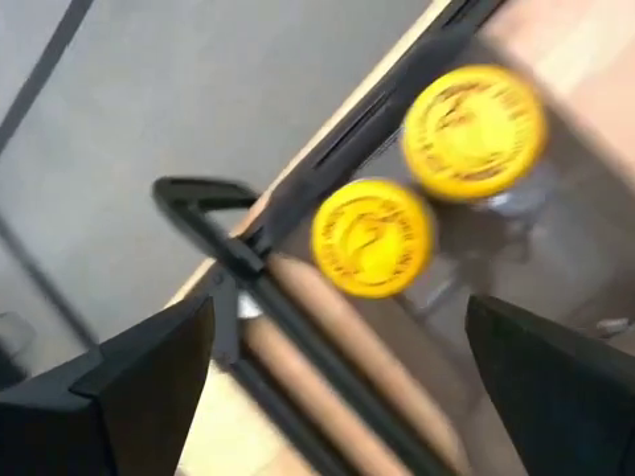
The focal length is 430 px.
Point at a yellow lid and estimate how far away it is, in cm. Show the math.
Pixel: (475, 124)
Edge pixels: (422, 184), (524, 82)
Span in pixels = √((524 − 422)² + (184 − 82)²) = 144 px
Actual span ≈ 5.0 cm
Depth = focal length × actual span / span in pixels = 430 × 5.0 / 144 = 14.9 cm
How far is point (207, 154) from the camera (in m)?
1.236
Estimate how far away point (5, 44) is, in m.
1.451
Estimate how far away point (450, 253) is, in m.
0.271
